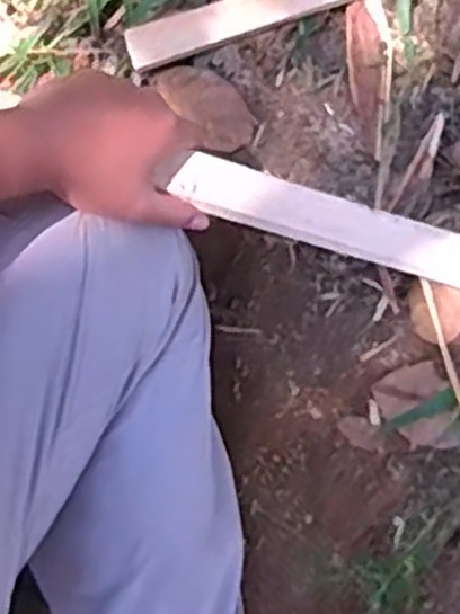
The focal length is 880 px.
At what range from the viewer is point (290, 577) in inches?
29.93

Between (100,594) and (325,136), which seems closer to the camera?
(100,594)

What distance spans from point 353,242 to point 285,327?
4.95 inches

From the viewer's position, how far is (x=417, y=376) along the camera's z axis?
0.734 meters

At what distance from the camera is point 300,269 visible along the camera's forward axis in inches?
29.57

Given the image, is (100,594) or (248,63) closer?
(100,594)

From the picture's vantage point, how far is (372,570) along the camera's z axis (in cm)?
69.0

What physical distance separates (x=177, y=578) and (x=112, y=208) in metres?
0.266

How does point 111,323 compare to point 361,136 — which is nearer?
point 111,323

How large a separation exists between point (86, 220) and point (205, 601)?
288mm

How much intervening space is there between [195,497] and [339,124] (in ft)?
1.083

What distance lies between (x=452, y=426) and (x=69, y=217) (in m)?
0.358

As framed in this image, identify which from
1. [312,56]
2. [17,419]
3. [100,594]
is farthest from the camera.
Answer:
[312,56]

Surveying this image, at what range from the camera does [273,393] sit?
29.56 inches

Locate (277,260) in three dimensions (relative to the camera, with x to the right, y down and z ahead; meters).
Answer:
(0.042, -0.041, 0.755)

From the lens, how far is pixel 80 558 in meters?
0.644

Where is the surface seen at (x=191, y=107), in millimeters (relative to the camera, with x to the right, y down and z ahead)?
(-34, -174, 752)

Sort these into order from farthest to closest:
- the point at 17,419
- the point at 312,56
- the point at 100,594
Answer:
the point at 312,56, the point at 100,594, the point at 17,419

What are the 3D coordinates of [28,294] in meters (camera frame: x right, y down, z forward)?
(-0.128, -0.009, 0.574)

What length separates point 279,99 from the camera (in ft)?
2.467

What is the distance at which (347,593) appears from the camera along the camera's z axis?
77.2 centimetres

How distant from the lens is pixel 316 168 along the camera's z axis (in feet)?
2.488

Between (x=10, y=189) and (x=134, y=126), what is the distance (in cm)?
9.9
